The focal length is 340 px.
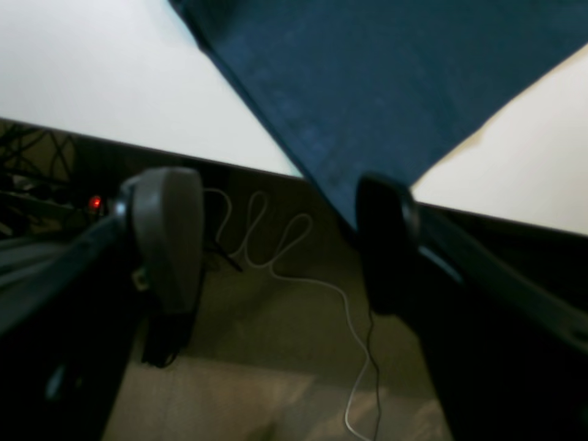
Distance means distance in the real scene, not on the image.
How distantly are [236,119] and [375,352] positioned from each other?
3.194 ft

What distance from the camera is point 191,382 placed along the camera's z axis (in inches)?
35.83

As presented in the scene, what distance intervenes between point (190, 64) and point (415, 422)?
1.185 metres

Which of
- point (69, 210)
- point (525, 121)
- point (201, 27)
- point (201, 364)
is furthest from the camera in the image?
point (201, 364)

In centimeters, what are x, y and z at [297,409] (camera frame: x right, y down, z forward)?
(0.8, 54.8, 97.0)

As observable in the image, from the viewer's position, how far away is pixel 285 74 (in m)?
0.160

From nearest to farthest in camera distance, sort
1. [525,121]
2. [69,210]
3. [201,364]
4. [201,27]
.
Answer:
1. [201,27]
2. [525,121]
3. [69,210]
4. [201,364]

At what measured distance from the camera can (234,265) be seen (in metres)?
0.905

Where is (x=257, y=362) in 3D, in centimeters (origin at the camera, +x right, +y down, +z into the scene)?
(-10.4, 39.9, 93.8)

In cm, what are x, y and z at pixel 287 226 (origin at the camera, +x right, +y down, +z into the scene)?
(-1.9, 1.6, 92.1)

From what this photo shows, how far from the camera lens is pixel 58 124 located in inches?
5.88

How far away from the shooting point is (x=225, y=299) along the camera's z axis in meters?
0.910

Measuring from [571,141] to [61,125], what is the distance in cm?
26.1

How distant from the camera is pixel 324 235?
93.9 cm

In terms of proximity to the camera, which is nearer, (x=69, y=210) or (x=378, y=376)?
(x=69, y=210)

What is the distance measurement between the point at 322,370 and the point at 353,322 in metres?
0.167

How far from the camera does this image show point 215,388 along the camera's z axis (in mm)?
923

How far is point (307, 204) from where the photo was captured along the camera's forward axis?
0.924m

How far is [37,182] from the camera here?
74.1 centimetres

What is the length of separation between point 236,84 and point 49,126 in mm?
88

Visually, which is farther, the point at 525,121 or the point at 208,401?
the point at 208,401

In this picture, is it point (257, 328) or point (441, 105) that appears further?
point (257, 328)

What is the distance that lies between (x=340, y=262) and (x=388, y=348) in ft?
0.977
